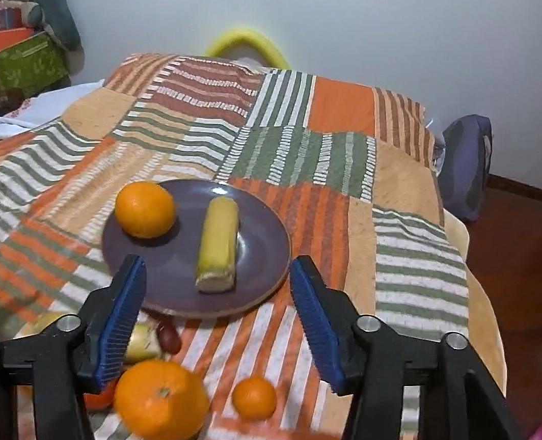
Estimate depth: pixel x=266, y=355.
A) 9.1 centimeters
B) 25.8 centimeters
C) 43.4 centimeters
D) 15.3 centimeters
B)
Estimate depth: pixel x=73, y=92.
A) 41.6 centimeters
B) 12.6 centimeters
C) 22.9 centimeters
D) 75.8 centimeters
D)
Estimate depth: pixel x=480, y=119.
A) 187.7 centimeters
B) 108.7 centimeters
B)
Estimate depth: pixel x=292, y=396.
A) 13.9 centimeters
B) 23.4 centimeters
B)
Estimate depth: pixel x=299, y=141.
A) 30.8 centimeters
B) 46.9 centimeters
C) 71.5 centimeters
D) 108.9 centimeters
B)
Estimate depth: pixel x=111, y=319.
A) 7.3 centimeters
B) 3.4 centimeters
A)
